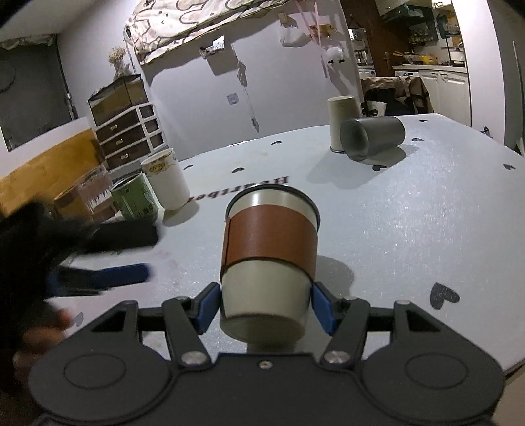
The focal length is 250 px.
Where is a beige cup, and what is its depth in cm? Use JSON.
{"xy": [272, 222], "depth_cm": 12.9}
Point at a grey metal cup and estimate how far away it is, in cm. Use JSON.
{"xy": [387, 132], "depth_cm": 35.3}
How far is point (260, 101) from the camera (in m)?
1.16
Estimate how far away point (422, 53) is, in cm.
204.5
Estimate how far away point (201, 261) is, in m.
0.27
